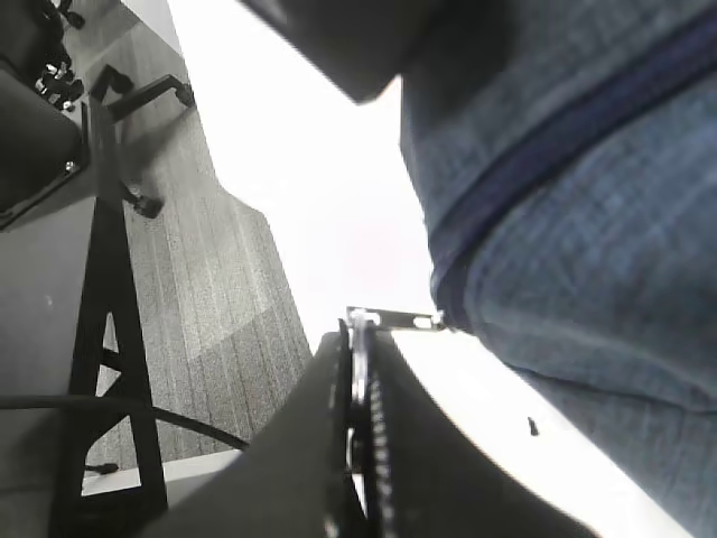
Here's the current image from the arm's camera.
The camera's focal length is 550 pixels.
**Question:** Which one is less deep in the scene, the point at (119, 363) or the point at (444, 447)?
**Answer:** Going with the point at (444, 447).

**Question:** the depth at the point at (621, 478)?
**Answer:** About 19.4 cm.

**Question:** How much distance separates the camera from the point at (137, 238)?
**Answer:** The point at (137, 238) sits about 173.0 cm away.

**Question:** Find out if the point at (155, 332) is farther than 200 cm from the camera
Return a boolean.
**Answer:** false

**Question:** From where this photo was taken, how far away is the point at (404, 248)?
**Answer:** About 28.1 cm.

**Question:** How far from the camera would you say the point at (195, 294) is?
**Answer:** 148.8 cm, roughly.

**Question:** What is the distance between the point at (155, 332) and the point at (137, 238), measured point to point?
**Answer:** Roughly 37.7 cm in a straight line.

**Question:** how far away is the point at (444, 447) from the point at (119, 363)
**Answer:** approx 40.3 cm

